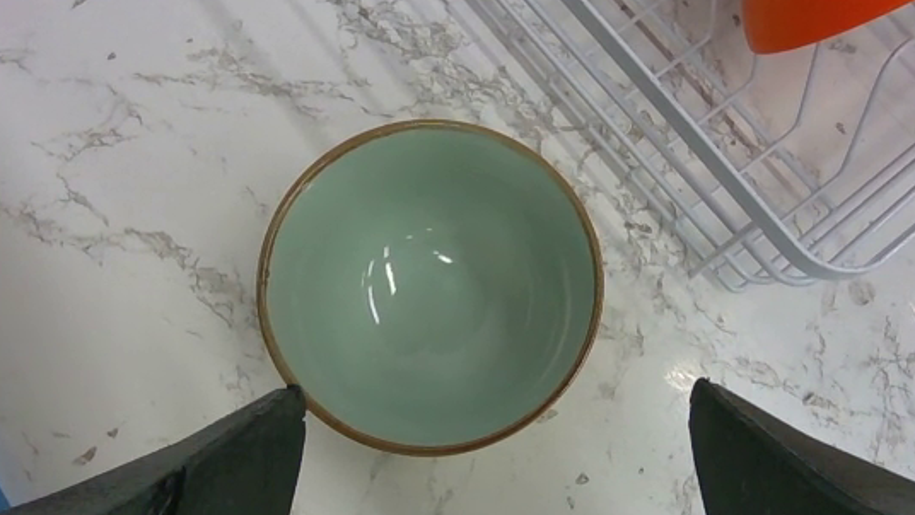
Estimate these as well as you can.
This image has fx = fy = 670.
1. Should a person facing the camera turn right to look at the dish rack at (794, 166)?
no
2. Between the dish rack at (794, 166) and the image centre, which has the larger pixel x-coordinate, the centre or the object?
the object
